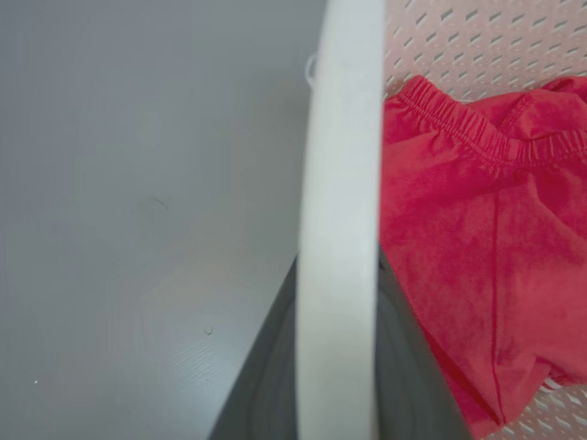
* **3D distance between the surface at <515, 150> and the surface at <408, 168>:** 0.05 m
* **depth of the surface at <564, 242>:** 0.10 m
* **the surface at <474, 221> depth value:** 0.11 m
* **Euclidean the surface at <564, 242>–the surface at <535, 99>:** 0.07 m
* **viewer distance to the surface at <466, 118>:** 0.12 m
* **depth of the surface at <466, 183>:** 0.12 m
* **distance camera to the surface at <535, 99>:** 0.12 m
* **real distance the surface at <466, 118> to the surface at <474, 221>:** 0.04 m
